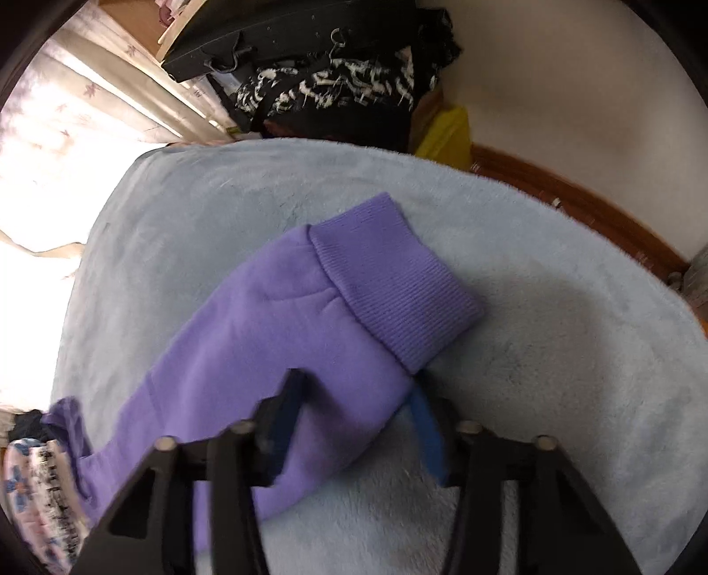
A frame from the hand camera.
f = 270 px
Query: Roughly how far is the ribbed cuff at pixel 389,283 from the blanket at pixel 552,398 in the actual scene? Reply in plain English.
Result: The distance from the ribbed cuff at pixel 389,283 to the blanket at pixel 552,398 is 8.6 centimetres.
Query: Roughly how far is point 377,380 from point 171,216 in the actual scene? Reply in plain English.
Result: The distance from point 377,380 to point 171,216 is 30.3 centimetres.
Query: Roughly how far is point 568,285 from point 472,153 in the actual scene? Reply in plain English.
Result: The distance from point 568,285 to point 472,153 is 71.2 centimetres.
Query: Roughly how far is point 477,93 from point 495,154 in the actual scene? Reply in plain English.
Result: The distance from point 477,93 to point 495,154 is 18.7 centimetres.
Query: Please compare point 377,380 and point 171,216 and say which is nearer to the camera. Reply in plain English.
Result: Of point 377,380 and point 171,216, the lower depth value goes to point 377,380.
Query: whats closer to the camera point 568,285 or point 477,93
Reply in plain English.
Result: Of point 568,285 and point 477,93, the shallower in depth is point 568,285.
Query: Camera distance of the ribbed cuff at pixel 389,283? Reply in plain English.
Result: In this image, the depth of the ribbed cuff at pixel 389,283 is roughly 11.5 centimetres.
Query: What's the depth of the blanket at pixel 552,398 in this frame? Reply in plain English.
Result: The camera depth at the blanket at pixel 552,398 is 8.2 centimetres.
